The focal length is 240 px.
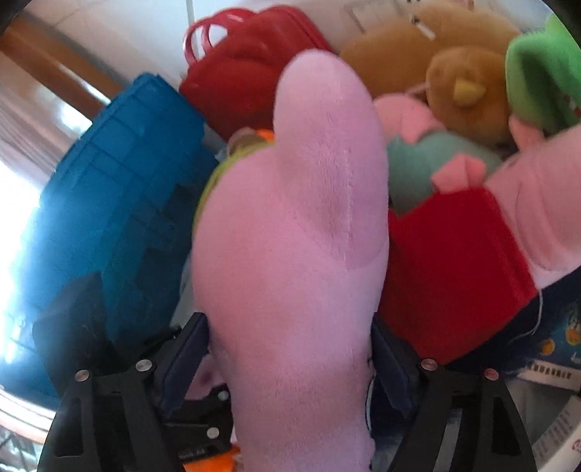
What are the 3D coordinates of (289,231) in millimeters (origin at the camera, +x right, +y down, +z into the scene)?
(-1, -2, 93)

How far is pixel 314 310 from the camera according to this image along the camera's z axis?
86 millimetres

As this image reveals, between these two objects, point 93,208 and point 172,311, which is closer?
point 93,208

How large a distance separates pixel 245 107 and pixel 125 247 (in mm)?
298

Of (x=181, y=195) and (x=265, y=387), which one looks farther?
(x=181, y=195)

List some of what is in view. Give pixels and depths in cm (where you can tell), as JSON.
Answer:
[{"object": "brown plush", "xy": [437, 54]}, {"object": "blue crate", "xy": [109, 204], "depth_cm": 25.7}]

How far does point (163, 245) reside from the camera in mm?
328

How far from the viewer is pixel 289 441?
7.3 centimetres

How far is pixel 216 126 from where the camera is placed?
1.453 ft

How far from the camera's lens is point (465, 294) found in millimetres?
94

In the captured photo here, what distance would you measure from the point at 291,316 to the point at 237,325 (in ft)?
0.08

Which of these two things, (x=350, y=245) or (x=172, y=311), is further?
(x=172, y=311)

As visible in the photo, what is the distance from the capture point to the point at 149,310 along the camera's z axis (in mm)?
298

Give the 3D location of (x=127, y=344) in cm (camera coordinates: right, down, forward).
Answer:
(-23.2, 15.0, 25.4)

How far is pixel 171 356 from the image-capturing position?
0.252 feet

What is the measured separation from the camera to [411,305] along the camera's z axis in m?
0.12

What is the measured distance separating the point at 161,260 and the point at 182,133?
0.23m

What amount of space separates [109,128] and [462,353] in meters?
0.47
